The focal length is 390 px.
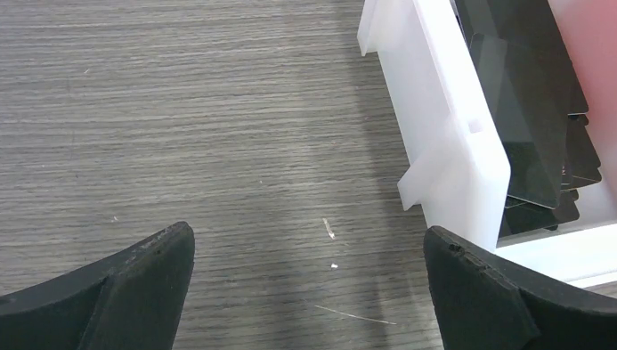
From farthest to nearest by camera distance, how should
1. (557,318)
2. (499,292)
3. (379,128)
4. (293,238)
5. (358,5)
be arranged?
1. (358,5)
2. (379,128)
3. (293,238)
4. (499,292)
5. (557,318)

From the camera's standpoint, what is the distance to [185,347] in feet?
0.530

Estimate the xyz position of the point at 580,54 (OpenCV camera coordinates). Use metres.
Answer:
(0.141, -0.062, 0.197)

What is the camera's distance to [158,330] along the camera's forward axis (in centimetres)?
11.4

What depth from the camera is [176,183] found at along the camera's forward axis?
0.188 meters

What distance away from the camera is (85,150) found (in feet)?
0.634

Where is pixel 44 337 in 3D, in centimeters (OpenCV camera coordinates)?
(-4.6, 2.9, 6.7)

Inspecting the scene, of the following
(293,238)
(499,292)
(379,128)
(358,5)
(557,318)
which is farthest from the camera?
(358,5)

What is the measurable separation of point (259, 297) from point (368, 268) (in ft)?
0.167

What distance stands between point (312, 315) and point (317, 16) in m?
0.166

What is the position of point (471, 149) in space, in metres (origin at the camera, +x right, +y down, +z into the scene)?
(0.049, -0.008, 0.114)

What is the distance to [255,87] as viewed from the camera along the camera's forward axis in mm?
209

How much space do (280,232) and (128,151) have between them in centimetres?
8.7

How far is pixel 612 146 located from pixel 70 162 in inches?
10.47

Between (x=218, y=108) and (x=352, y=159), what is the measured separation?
0.075 meters

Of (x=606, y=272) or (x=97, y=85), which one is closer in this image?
(x=606, y=272)

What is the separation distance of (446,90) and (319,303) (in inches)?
4.09

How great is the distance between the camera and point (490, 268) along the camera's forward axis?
0.318 ft

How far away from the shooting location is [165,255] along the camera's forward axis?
0.392 feet

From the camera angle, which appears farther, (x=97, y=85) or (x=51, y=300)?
(x=97, y=85)

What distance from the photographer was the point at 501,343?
86mm

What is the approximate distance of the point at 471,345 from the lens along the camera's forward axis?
4.07 inches

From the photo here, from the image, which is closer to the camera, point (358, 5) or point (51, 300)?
point (51, 300)
